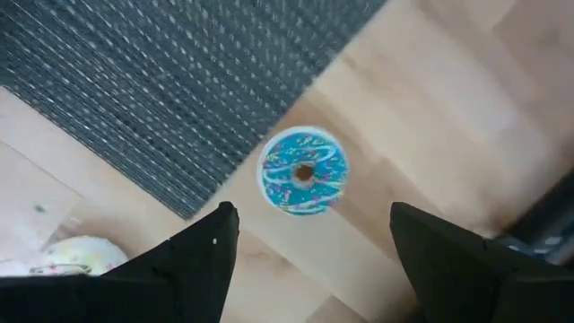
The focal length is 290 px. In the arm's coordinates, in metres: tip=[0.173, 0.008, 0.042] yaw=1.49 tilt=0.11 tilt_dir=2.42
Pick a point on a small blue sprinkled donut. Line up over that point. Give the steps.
Small blue sprinkled donut: at (301, 172)
Spot straight below the gripper: (303, 173)
Gap right in the image ≈ -0.001 m
Gap up in the image ≈ 0.001 m
Image right, in the arm's axes = (cos(yaw), sin(yaw)) = (cos(1.49), sin(1.49)) = (0.081, 0.997)
Image up, in the arm's axes = (-sin(yaw), cos(yaw)) = (-0.997, 0.081)
Move = gap right × image right + gap up × image up = -0.001 × (0.081, 0.997) + 0.001 × (-0.997, 0.081) = (-0.001, -0.001) m
New position = tip + move = (0.173, 0.008) + (-0.001, -0.001) = (0.172, 0.007) m
Distance to move = √((-0.001)² + (-0.001)²) = 0.001 m
Lined up before the move (within 0.02 m)? 0.001 < 0.02, so yes
